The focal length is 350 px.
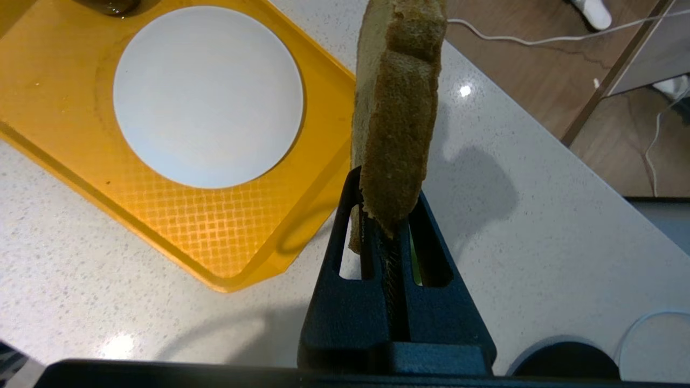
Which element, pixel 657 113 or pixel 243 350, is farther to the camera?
pixel 657 113

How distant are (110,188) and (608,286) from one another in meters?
0.620

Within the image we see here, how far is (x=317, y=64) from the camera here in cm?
38.9

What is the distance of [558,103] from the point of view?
1408 millimetres

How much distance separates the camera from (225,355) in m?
0.386

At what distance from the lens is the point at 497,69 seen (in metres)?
1.370

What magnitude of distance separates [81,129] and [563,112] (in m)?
1.579

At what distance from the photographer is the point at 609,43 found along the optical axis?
1487 millimetres

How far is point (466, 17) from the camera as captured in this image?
4.430ft

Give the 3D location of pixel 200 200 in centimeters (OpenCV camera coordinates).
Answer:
(-16.0, 0.7, 38.6)

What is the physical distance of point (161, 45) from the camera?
0.357m

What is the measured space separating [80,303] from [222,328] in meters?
0.163

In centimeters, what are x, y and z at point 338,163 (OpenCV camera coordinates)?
(-0.8, -3.5, 40.5)

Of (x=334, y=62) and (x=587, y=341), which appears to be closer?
(x=334, y=62)

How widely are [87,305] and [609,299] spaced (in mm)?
640

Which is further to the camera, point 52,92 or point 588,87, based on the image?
point 588,87

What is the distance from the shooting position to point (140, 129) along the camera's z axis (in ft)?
1.172
